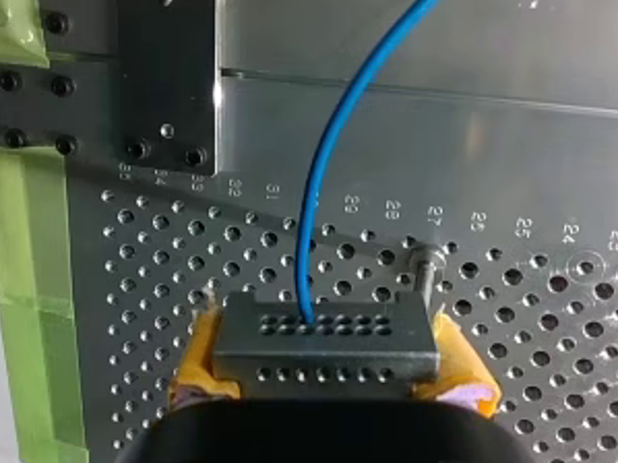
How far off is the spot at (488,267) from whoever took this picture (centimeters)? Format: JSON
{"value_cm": 29.4}
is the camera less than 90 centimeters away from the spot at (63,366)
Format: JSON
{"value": true}
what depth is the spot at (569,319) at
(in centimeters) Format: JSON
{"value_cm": 29.3}
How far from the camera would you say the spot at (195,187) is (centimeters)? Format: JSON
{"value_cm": 31.8}
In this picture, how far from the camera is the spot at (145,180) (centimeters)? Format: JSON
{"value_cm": 32.4}
